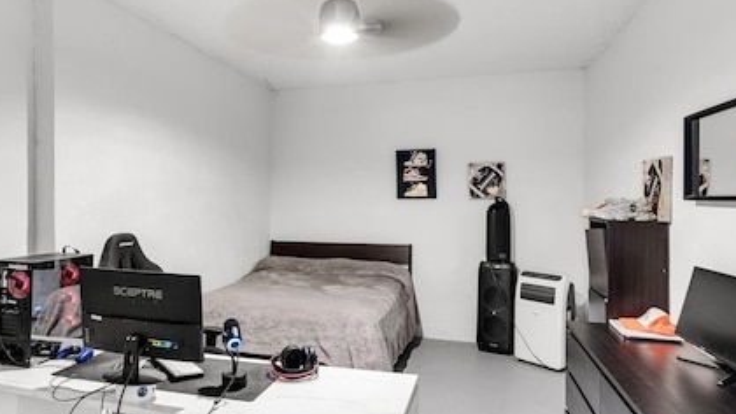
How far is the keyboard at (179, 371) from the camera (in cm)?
198.0
